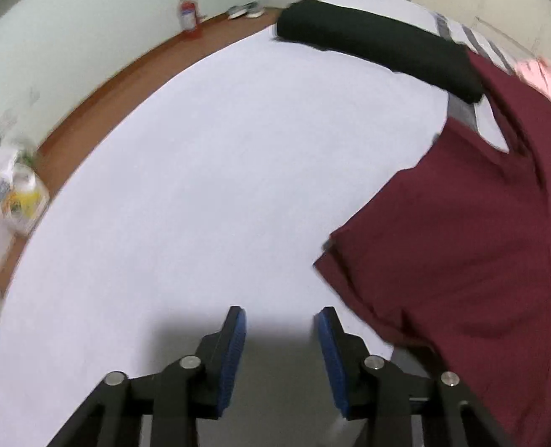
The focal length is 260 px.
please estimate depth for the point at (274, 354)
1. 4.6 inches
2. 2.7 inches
1
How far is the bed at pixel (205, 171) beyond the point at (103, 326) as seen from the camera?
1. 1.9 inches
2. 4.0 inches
1
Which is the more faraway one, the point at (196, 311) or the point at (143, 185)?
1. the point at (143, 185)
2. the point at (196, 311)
1
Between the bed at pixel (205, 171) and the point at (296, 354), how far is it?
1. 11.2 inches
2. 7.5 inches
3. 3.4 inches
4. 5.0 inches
4
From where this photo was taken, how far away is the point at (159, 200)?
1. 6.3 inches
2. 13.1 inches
1
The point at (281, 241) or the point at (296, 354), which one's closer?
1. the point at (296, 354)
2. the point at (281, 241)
1
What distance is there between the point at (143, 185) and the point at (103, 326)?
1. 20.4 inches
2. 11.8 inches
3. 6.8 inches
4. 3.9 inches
4
